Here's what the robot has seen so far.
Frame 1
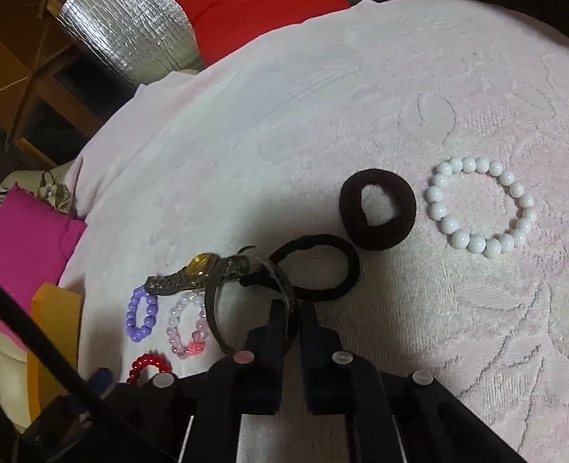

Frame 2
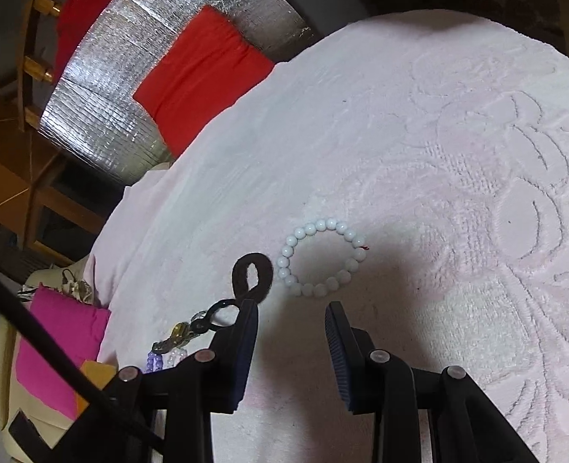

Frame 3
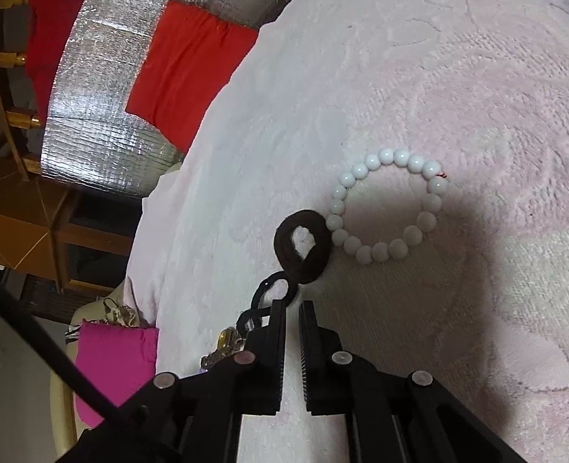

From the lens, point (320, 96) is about 0.19 m away.
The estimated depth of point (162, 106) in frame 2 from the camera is 0.70 m.
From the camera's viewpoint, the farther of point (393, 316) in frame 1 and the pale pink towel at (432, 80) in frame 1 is the pale pink towel at (432, 80) in frame 1.
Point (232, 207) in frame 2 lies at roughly 0.30 m from the camera.
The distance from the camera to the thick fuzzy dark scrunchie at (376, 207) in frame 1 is 0.14 m.
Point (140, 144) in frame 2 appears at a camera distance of 0.90 m.
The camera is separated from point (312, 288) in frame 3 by 0.15 m.
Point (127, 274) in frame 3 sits 0.71 m from the camera.
